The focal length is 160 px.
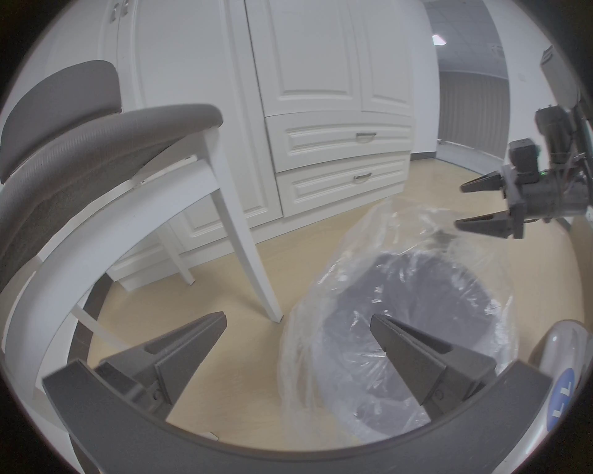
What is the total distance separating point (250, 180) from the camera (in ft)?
1.65

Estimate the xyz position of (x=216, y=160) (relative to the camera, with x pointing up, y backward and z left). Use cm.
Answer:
(8.7, -16.0, 9.0)

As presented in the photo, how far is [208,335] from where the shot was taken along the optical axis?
0.229 ft

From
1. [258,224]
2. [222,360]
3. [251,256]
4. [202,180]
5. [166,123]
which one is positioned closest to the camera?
[166,123]

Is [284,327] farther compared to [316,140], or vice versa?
[316,140]

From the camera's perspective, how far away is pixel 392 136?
60.1 centimetres

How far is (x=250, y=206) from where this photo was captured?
0.55 m

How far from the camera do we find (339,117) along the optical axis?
0.48 meters

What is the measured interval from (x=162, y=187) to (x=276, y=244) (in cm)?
53.0

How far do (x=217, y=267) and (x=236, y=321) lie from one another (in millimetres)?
257

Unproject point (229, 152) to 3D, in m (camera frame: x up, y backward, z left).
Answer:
(0.259, -0.429, 0.201)

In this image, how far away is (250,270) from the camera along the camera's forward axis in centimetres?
25.9

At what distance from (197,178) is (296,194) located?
47.6 centimetres

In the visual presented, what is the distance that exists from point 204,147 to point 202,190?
0.05 meters

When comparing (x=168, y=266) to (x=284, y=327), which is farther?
(x=168, y=266)

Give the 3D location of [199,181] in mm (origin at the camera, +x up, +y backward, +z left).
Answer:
(59, -147, 102)

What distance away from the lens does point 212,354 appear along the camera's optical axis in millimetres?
313

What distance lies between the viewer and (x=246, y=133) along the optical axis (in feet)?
1.37

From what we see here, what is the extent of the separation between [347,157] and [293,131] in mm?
248

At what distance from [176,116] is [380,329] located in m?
0.21

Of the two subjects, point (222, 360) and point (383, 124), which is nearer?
point (222, 360)

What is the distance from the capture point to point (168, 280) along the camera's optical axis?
0.54 meters

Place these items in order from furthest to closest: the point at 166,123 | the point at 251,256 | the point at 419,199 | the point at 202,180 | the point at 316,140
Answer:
1. the point at 419,199
2. the point at 316,140
3. the point at 251,256
4. the point at 202,180
5. the point at 166,123
